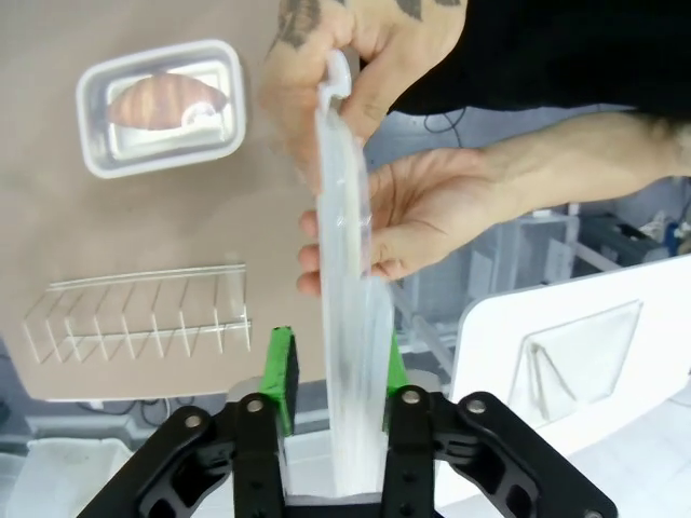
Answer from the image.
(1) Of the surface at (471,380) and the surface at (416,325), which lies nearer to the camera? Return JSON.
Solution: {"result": "surface at (471,380)"}
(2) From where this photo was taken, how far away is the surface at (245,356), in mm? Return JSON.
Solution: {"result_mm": 560}
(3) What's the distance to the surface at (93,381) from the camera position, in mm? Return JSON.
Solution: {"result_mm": 516}
